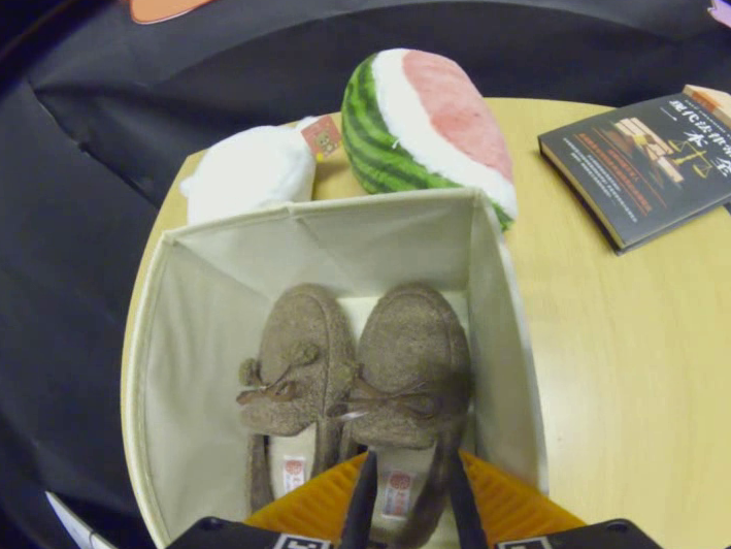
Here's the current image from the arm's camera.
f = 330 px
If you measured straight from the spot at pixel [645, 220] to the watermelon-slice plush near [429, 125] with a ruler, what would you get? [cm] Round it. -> 22
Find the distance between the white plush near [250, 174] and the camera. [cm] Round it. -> 30
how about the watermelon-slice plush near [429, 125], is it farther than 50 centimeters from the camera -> No.
